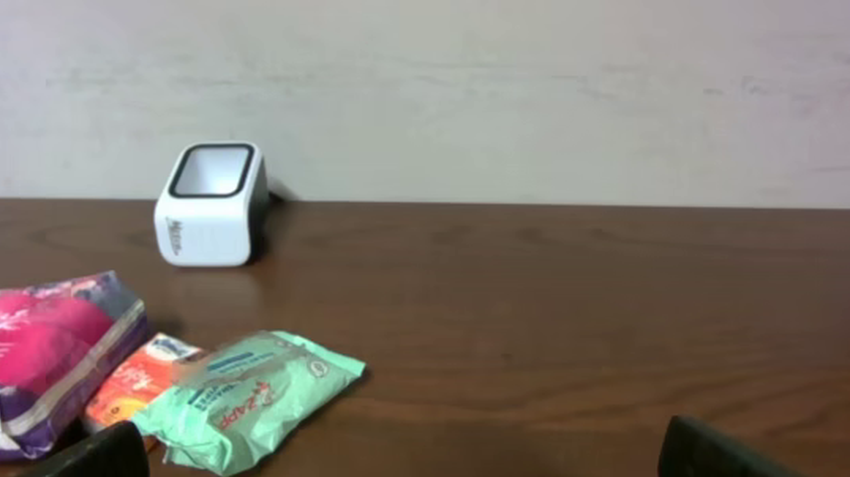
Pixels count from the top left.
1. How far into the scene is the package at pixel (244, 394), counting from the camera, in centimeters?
About 29.6 cm
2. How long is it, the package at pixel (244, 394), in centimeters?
About 11.1 cm
